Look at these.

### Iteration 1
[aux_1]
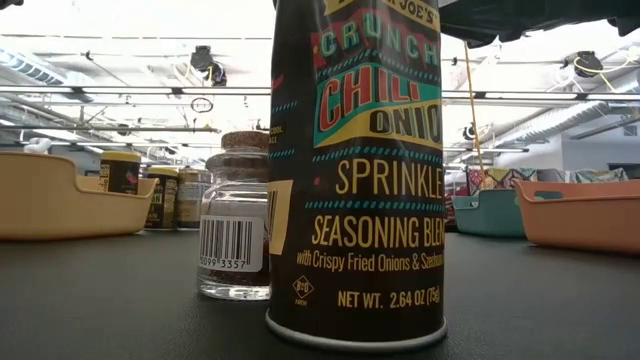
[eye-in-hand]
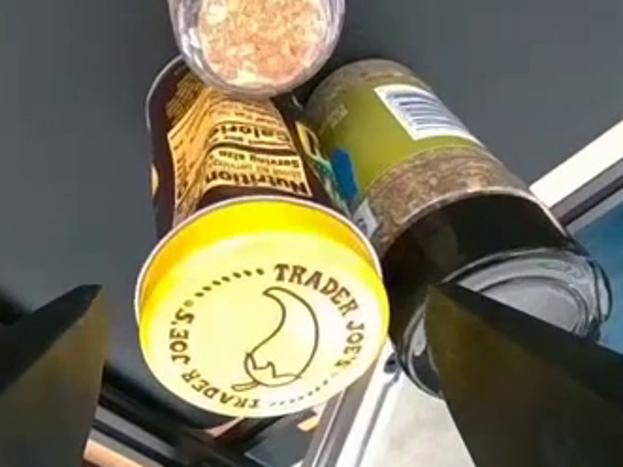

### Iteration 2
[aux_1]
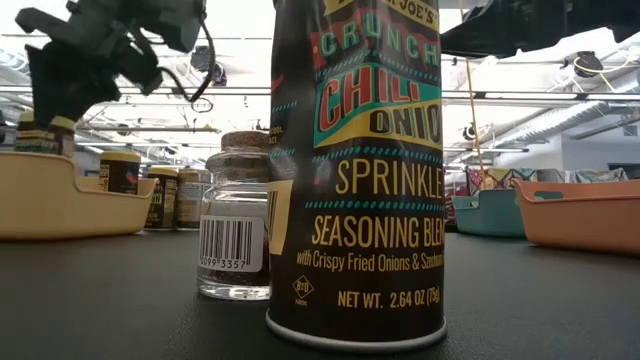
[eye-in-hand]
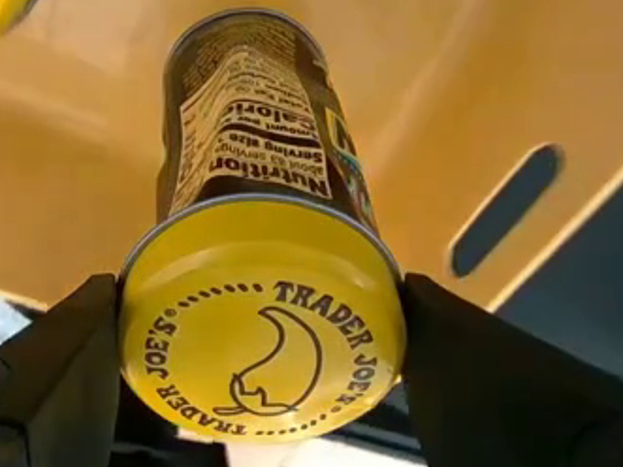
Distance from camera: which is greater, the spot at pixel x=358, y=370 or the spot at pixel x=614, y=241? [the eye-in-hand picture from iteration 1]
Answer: The spot at pixel x=614, y=241
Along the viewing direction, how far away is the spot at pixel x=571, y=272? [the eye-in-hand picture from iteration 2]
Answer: Roughly 0.281 m
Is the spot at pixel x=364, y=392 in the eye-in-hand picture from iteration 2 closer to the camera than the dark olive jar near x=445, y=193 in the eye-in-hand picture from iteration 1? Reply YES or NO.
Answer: YES
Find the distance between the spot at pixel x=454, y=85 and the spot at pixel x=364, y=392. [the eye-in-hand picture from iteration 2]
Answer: Roughly 0.143 m
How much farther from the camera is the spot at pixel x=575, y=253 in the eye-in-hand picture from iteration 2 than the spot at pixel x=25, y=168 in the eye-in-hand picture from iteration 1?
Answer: 0.081 m
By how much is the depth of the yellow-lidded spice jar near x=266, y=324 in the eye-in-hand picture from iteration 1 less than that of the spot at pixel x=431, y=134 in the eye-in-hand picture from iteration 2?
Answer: 0.108 m
